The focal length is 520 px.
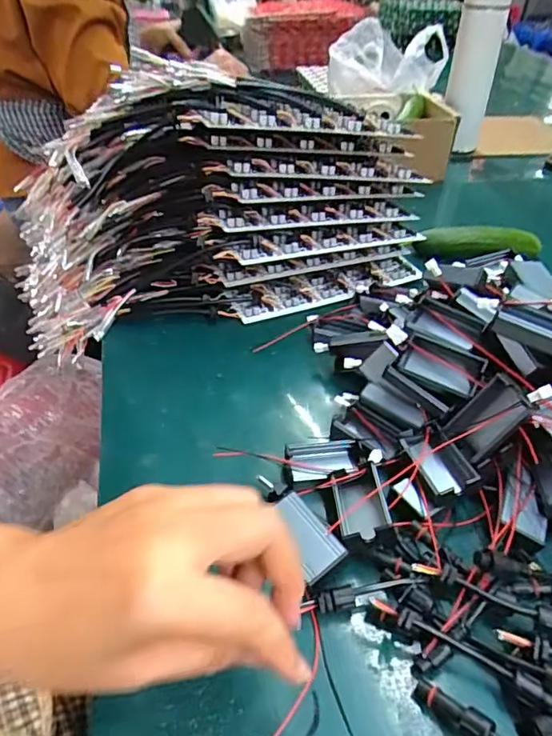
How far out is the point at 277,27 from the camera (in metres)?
1.304

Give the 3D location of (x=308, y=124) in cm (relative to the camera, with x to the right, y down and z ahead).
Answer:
(2.8, -21.3, 45.5)

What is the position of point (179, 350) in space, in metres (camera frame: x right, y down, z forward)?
(-0.083, -0.015, 0.448)

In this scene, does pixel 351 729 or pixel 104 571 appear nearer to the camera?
pixel 104 571

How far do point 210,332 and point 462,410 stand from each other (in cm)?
23.0

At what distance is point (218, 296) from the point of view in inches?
19.34

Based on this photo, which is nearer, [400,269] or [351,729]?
[351,729]

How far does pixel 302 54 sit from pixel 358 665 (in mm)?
1459

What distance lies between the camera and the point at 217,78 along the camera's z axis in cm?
44.8

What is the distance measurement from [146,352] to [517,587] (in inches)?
12.78

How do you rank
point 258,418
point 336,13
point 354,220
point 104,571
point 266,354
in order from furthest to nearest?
point 336,13, point 354,220, point 266,354, point 258,418, point 104,571

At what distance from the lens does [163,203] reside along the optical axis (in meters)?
0.461

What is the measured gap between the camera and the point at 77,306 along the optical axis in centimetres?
47.4

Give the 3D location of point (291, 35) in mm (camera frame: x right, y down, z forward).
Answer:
(39, -829, 1295)

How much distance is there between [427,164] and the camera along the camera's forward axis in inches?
27.88

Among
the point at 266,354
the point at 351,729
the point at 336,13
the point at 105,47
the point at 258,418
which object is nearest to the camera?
the point at 351,729

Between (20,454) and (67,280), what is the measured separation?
0.802ft

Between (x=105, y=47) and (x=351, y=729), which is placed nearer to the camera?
(x=351, y=729)

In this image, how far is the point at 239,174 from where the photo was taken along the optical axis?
0.454m

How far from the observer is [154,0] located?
7.310 ft

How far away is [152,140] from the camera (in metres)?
0.448

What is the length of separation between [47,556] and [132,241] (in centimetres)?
32.7

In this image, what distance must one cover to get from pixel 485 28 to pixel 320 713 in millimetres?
878
